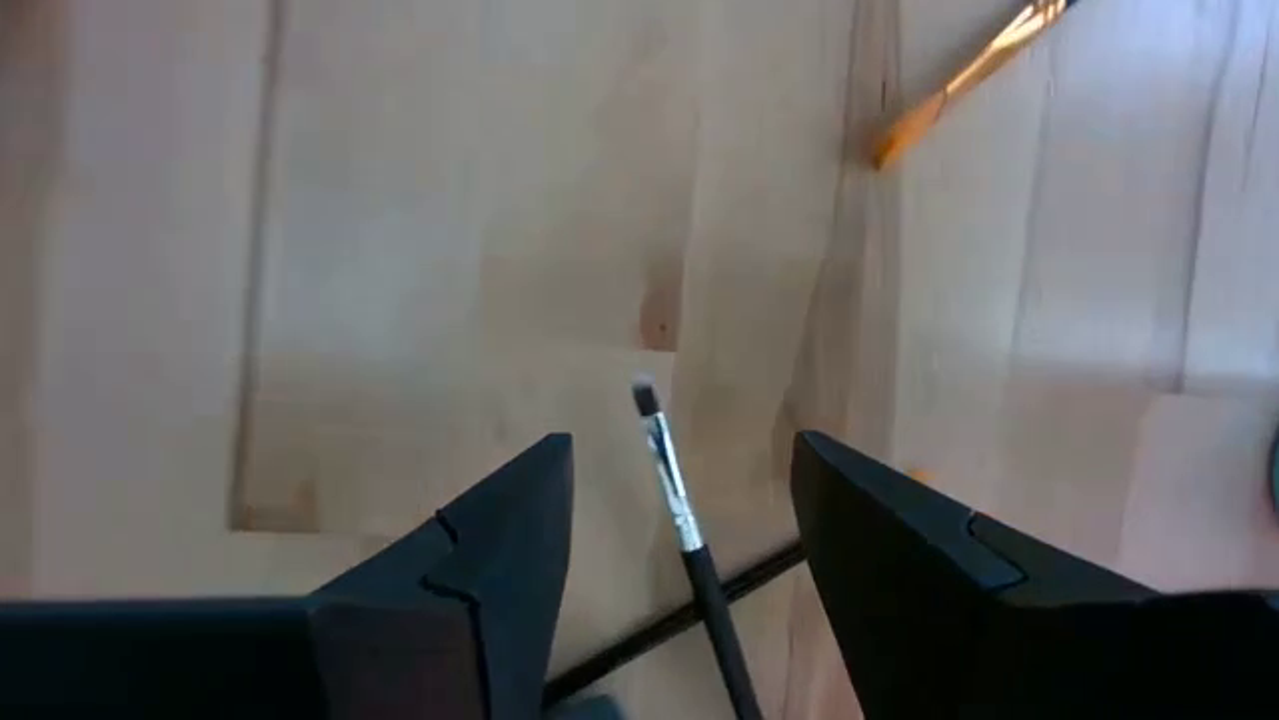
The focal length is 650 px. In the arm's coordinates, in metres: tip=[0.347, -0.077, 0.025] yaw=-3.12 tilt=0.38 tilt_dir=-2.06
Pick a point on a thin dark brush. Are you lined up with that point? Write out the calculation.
Thin dark brush: pixel (686, 525)
Going straight down, the gripper lands at: (654, 433)
Error right in the image: about 0.007 m
Error up in the image: about -0.019 m
Image right, in the arm's axes = (cos(yaw), sin(yaw)) = (cos(-3.12), sin(-3.12)) = (-1.000, -0.022)
Image up, in the arm's axes = (-sin(yaw), cos(yaw)) = (0.022, -1.000)
Move = error right * image right + error up * image up = 0.007 * (-1.000, -0.022) + (-0.019) * (0.022, -1.000) = (-0.007, 0.019) m
New position = tip + move = (0.347, -0.077) + (-0.007, 0.019) = (0.340, -0.058) m
Length of the move = sqrt((-0.007)^2 + 0.019^2) = 0.02025 m
Lined up (within 0.02 m)? 0.02025 >= 0.02, so no
